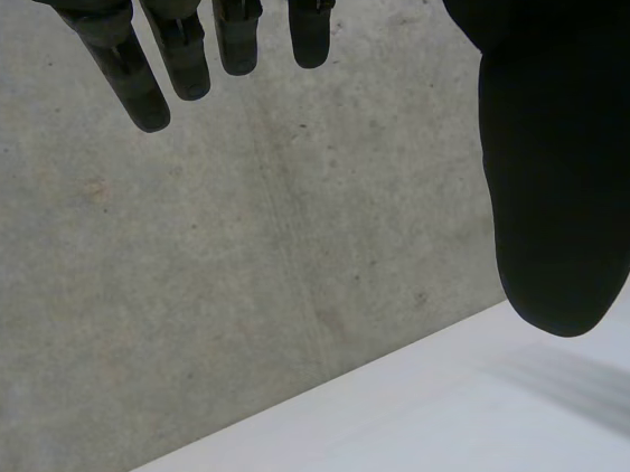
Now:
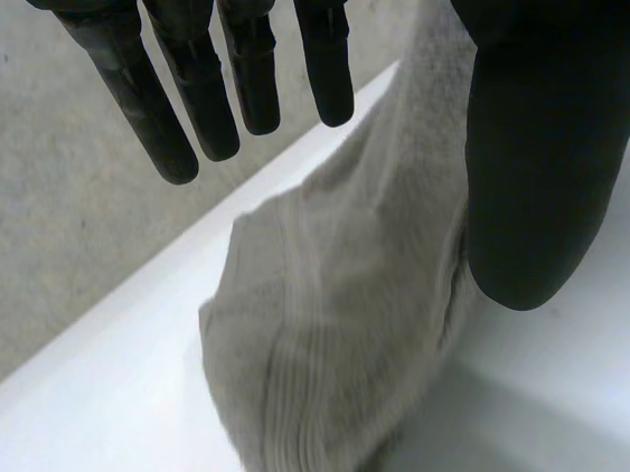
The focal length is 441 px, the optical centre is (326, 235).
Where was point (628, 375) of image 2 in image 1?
out of view
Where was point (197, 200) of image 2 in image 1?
[291, 381]
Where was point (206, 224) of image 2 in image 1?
[293, 412]
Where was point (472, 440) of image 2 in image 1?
out of view
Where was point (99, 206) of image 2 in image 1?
[209, 364]
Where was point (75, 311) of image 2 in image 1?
[149, 453]
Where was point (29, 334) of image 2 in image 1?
[103, 463]
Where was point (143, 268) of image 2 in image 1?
[223, 434]
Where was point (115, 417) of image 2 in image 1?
out of view
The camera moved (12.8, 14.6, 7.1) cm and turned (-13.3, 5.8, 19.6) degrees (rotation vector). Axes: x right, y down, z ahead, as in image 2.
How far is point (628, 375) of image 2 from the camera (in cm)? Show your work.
In image 1: out of view, so can't triangulate
Depth by eye ≈ 24.0 cm
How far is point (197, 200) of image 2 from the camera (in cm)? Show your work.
In image 1: (291, 381)
Lens distortion: small
Corrected for the turn = (291, 381) rotated by (13.3, -5.8, -19.6) degrees = (281, 287)
Disparity in y = 287 - 200 = 87 px
Pixels from centre = 287 - 235 = 52 px
Depth = (focal length * move down - pixels from centre * move ahead) / disparity = (441 * 14.6 - 52 * 7.1) / 87 = (6438.6 - 369.2) / 87 = 6069.4 / 87 = 69.8 cm
